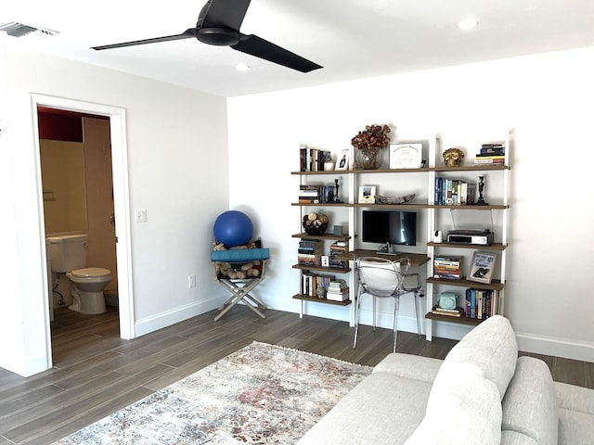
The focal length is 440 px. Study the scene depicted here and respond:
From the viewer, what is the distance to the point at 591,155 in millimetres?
3516

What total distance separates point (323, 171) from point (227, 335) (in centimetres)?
190

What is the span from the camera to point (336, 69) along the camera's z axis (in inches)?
159

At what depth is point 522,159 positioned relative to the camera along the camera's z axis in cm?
378

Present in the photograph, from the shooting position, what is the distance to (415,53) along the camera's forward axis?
3.56 metres

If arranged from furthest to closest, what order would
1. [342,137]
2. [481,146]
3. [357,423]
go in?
[342,137] > [481,146] > [357,423]

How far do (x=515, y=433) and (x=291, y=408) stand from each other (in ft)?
5.86

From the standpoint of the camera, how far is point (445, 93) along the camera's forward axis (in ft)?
13.4

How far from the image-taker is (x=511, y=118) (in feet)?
12.5

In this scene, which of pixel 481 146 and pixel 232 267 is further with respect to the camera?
pixel 232 267

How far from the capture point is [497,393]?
4.49 feet

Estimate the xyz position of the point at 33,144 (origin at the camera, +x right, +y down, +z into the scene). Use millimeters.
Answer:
(-2048, -610, 3438)

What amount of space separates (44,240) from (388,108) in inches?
130

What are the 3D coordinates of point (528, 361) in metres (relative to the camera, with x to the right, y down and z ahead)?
(1.01, 0.60, 1.92)

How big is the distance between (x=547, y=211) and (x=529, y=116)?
82cm

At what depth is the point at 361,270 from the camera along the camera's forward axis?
391 cm

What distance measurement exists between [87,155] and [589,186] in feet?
17.4

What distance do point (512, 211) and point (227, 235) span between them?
2.83m

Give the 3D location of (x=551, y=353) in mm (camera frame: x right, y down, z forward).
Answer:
(2173, 1120, 3768)

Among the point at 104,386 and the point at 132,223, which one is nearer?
the point at 104,386

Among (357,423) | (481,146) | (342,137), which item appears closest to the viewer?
(357,423)

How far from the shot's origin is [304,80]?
176 inches

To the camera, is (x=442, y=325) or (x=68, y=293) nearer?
(x=442, y=325)
